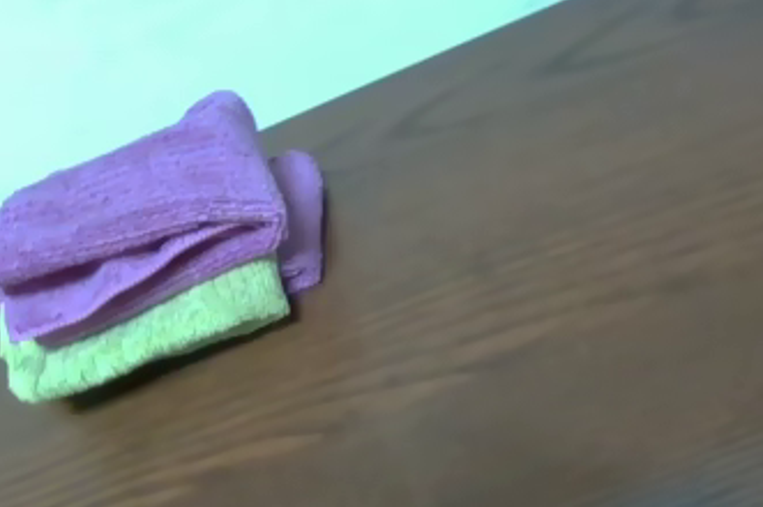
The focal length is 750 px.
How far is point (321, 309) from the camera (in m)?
0.395
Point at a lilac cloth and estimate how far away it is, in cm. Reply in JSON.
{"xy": [162, 213], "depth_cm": 35.9}
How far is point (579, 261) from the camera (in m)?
0.353
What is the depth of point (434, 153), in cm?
47.6
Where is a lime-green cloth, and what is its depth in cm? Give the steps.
Position in the image: (233, 303)
Opposite edges: (7, 363), (286, 299)
Span in the image = sqrt((286 - 7)**2 + (363 - 299)**2) = 286 px
Physical span ~ 14.3 cm
Distance = focal length * physical span / span in the image = 750 * 14.3 / 286 = 37.5 cm
